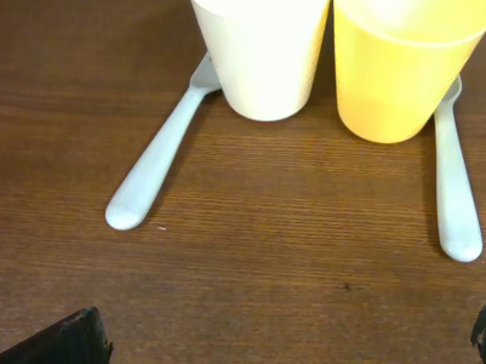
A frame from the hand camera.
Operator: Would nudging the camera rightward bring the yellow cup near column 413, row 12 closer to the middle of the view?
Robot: yes
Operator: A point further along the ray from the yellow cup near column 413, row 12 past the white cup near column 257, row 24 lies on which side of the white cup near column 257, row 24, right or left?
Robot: left
